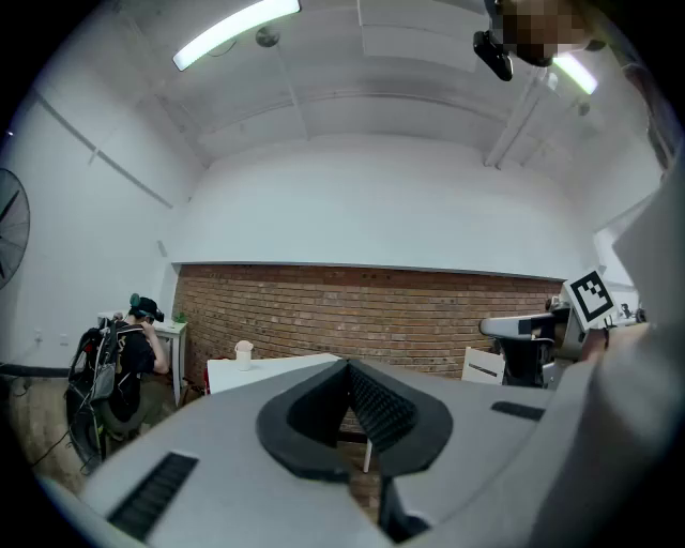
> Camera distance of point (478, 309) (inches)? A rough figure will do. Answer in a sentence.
Seen from the camera, point (478, 309) lies at a depth of 43 in.
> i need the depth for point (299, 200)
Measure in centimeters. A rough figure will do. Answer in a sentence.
Point (299, 200) is at a depth of 138 cm.
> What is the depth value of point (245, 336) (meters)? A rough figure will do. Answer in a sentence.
Along the camera's viewing axis, point (245, 336) is 1.27 m out.
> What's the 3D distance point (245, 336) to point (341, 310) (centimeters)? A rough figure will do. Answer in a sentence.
From point (245, 336) to point (341, 310) it is 91 cm.
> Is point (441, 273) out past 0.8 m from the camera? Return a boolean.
True
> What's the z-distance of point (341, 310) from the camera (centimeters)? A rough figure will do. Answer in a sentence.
Along the camera's viewing axis, point (341, 310) is 124 cm out.
